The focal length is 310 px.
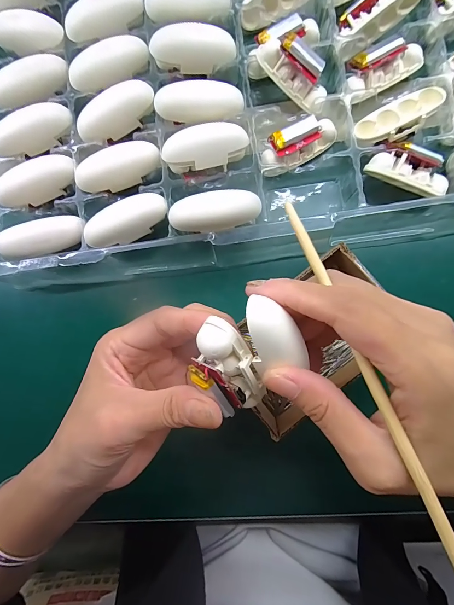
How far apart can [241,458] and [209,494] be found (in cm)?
4.6

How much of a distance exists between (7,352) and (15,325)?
0.110ft

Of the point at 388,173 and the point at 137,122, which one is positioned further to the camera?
the point at 137,122

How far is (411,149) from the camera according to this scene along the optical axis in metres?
0.220

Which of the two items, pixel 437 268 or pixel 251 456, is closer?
pixel 437 268

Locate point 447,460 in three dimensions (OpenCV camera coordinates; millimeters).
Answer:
(87, 62, 120)

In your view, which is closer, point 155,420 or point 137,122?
point 155,420

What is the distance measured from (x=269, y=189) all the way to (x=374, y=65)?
0.373ft

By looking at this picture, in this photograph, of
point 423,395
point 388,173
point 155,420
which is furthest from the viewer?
point 388,173

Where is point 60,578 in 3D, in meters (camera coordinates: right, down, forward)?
(-0.415, 0.688, 0.765)

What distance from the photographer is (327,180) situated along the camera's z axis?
0.254 m

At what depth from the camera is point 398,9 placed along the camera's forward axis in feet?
0.761

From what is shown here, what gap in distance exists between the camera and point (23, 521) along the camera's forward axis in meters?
0.188

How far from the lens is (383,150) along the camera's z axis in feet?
0.729

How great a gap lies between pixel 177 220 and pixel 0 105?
7.39 inches

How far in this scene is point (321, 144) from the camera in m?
0.245

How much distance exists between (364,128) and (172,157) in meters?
0.146

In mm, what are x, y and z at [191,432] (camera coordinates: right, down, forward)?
(-36, 132, 312)

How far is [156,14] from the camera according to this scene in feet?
0.806

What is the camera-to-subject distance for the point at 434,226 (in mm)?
238

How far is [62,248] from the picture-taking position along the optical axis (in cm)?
24.4

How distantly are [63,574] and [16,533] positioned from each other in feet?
2.809

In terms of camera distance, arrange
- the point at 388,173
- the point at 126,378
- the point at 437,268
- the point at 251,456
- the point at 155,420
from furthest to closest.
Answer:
1. the point at 251,456
2. the point at 437,268
3. the point at 388,173
4. the point at 126,378
5. the point at 155,420
